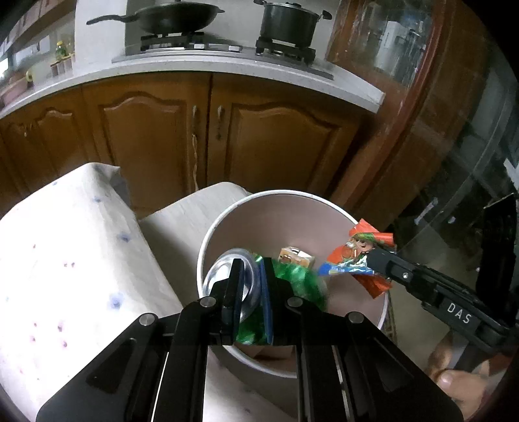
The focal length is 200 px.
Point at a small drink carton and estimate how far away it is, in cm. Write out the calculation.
Location: (297, 256)
Endpoints: (279, 253), (314, 260)
Size in pixels = sqrt((314 - 279)^2 + (260 - 253)^2) = 36 px
Actual size ≈ 5.4 cm
Distance from the camera = focal length * actual size / size in pixels = 200 * 5.4 / 36 = 30.0 cm
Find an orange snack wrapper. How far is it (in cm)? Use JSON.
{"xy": [360, 240], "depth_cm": 13.5}
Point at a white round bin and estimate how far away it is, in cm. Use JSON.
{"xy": [223, 224], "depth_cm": 20.1}
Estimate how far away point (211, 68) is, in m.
0.396
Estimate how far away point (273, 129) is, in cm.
55.7
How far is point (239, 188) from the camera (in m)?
0.589
